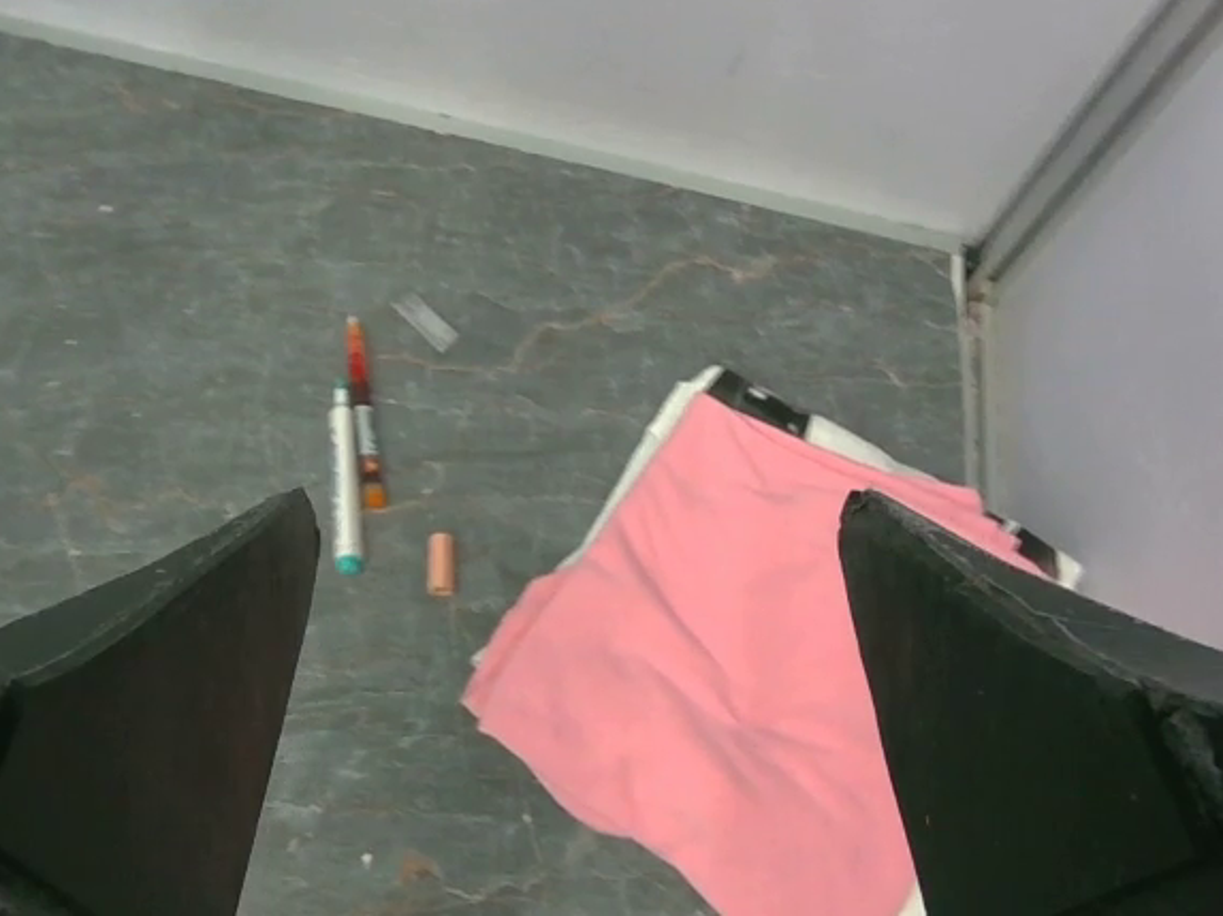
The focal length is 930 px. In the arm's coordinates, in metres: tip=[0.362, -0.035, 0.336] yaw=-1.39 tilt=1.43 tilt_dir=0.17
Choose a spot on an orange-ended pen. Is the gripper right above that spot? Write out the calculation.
Orange-ended pen: pixel (374, 494)
Going straight down, the gripper lands at: (492, 802)
Offset right in the image ≈ -0.071 m
Offset up in the image ≈ 0.148 m
Image right, in the arm's axes = (cos(yaw), sin(yaw)) = (cos(-1.39), sin(-1.39)) = (0.180, -0.984)
Image up, in the arm's axes = (-sin(yaw), cos(yaw)) = (0.984, 0.180)
Move = offset right × image right + offset up × image up = -0.071 × (0.180, -0.984) + 0.148 × (0.984, 0.180) = (0.133, 0.097) m
Goal = tip + move = (0.362, -0.035) + (0.133, 0.097) = (0.495, 0.062) m
Length of the move = √(0.133² + 0.097²) = 0.165 m
Lined up (within 0.02 m)? 0.165 ≥ 0.02, so no
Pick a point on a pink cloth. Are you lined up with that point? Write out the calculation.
Pink cloth: pixel (669, 682)
Going straight down, the gripper lands at: (492, 802)
Offset right in the image ≈ 0.077 m
Offset up in the image ≈ 0.050 m
Image right, in the arm's axes = (cos(yaw), sin(yaw)) = (cos(-1.39), sin(-1.39)) = (0.180, -0.984)
Image up, in the arm's axes = (-sin(yaw), cos(yaw)) = (0.984, 0.180)
Move = offset right × image right + offset up × image up = 0.077 × (0.180, -0.984) + 0.050 × (0.984, 0.180) = (0.063, -0.067) m
Goal = tip + move = (0.362, -0.035) + (0.063, -0.067) = (0.425, -0.102) m
Length of the move = √(0.063² + (-0.067)²) = 0.092 m
Lined up (within 0.02 m)? 0.092 ≥ 0.02, so no
